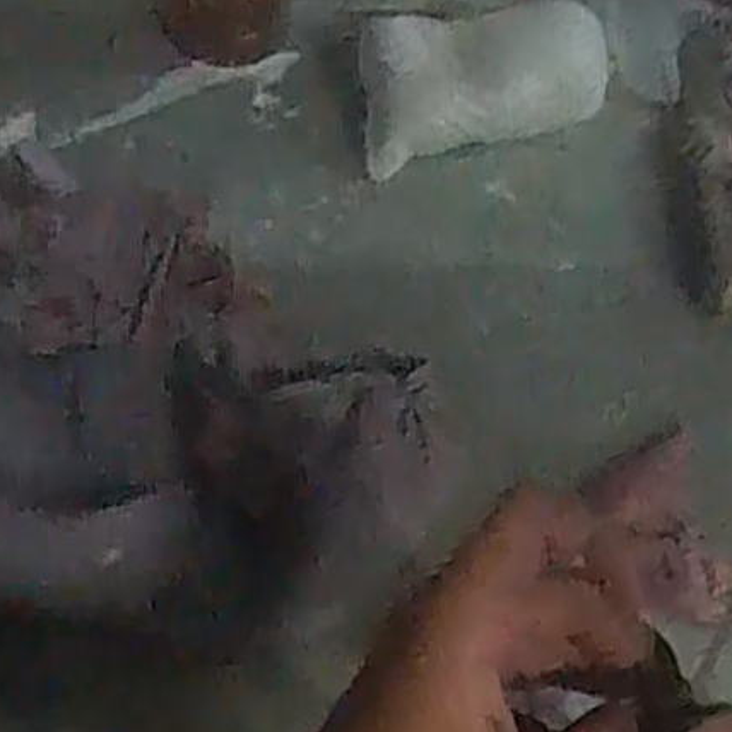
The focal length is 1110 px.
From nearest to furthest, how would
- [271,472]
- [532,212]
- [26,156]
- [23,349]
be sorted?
[271,472]
[23,349]
[532,212]
[26,156]

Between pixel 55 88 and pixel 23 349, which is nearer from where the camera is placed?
pixel 23 349

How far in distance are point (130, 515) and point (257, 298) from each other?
6.95 inches

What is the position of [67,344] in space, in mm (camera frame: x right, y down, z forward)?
(-176, -12, 658)

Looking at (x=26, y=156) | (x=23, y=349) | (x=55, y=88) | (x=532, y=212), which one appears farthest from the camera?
(x=55, y=88)

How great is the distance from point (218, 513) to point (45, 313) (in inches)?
7.25

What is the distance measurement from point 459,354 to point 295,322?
10.2 centimetres

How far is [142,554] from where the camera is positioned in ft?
1.850

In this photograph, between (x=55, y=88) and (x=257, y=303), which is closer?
(x=257, y=303)

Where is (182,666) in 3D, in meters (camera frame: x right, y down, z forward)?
(-0.095, 0.155, 0.570)

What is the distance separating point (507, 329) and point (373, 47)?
23.9cm

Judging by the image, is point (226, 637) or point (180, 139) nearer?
point (226, 637)

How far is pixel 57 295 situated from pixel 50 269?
15 millimetres

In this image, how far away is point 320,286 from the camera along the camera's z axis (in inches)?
27.88

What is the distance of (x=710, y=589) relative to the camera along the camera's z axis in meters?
0.547

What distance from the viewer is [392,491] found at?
1.789 ft

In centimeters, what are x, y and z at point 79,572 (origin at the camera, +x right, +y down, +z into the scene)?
(-14.7, 10.6, 56.7)

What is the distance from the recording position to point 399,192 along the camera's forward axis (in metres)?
0.775

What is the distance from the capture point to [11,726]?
0.570 metres

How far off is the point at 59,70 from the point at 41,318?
15.90 inches

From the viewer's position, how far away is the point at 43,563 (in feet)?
1.868

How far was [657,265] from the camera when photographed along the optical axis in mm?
708

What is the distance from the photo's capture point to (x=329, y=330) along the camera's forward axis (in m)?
0.678
